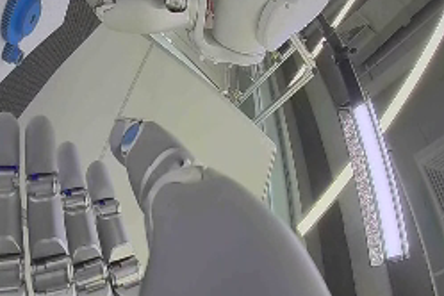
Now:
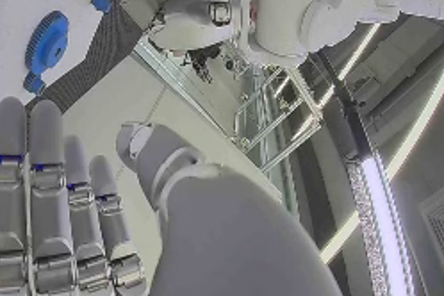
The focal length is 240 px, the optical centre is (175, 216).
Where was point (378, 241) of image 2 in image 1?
[371, 188]
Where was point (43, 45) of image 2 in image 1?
[17, 14]
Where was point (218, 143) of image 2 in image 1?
[210, 101]
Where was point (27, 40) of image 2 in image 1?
[1, 12]
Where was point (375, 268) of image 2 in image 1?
[368, 214]
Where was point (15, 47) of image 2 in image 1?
out of view
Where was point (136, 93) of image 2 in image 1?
[122, 52]
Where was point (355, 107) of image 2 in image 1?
[346, 54]
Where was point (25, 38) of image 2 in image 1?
out of view
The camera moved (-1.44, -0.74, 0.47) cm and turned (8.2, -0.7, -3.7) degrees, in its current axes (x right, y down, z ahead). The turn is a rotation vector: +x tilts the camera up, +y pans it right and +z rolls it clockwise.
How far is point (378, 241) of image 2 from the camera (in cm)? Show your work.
Match in image 1: (371, 188)
Lens distortion: too large to triangulate
Depth ≈ 51.6 cm
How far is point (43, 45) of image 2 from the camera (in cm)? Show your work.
Match in image 1: (17, 14)
Lens distortion: too large to triangulate
Depth ≈ 20.5 cm
